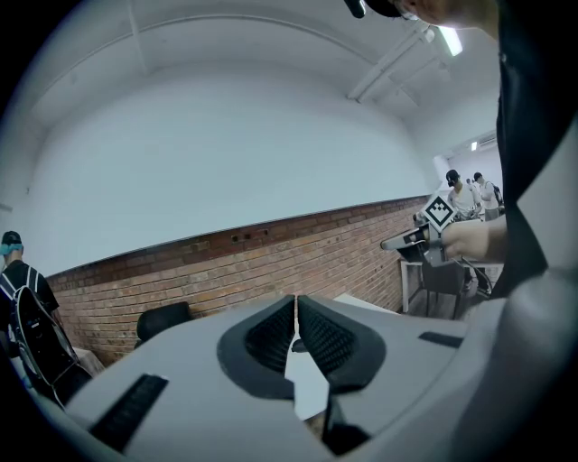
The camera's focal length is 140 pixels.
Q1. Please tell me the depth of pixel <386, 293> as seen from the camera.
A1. Approx. 124.8 centimeters

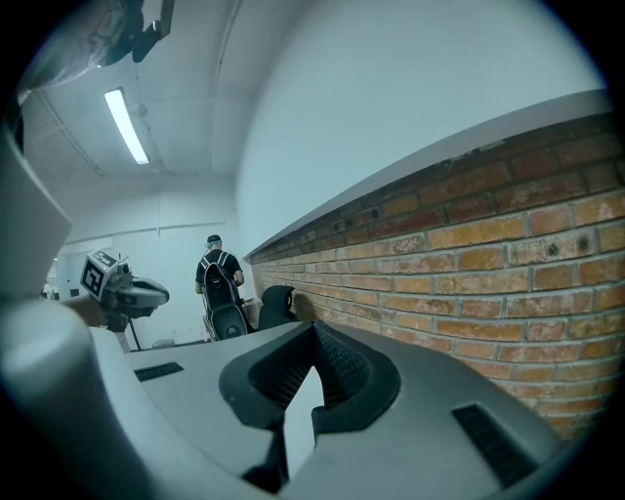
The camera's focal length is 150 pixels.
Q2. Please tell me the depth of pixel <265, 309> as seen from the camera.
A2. Approx. 101.9 centimeters

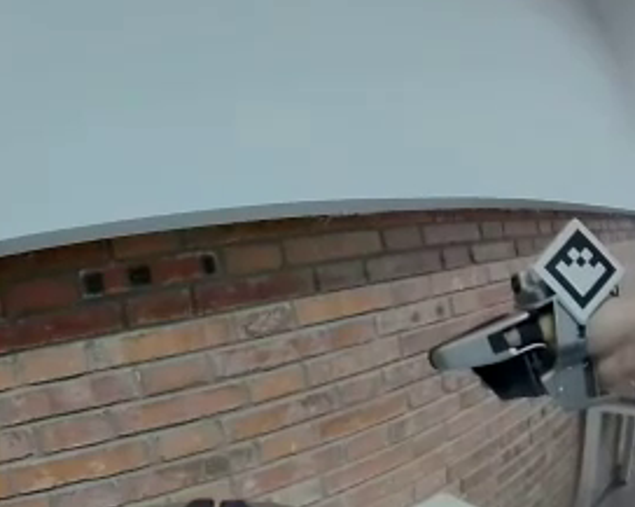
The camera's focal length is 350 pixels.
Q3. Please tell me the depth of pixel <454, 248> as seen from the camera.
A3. Approx. 93.9 centimeters

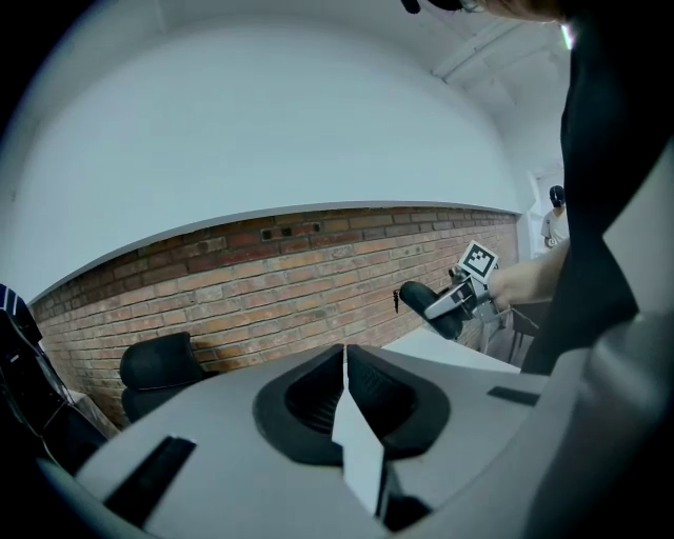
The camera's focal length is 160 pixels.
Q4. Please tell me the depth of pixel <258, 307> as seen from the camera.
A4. Approx. 56.7 centimeters

